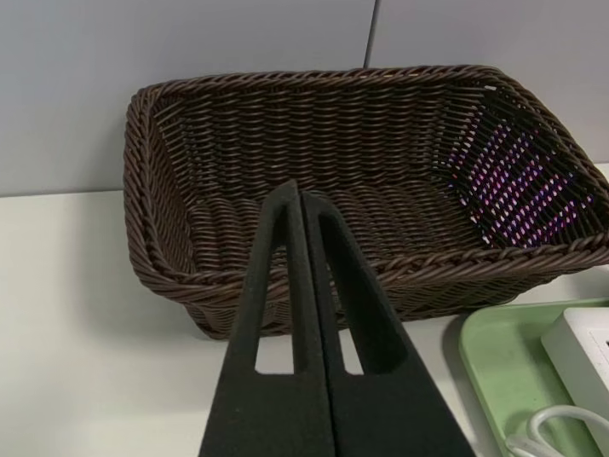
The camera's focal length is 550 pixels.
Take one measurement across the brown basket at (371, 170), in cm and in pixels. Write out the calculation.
True span ≈ 29.9 cm
Edge pixels: (125, 216), (597, 169)
Apparent span = √((597 − 125)² + (216 − 169)²) = 474 px
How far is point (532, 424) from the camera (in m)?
0.316
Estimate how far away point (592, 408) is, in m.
0.322
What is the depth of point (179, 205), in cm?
42.7
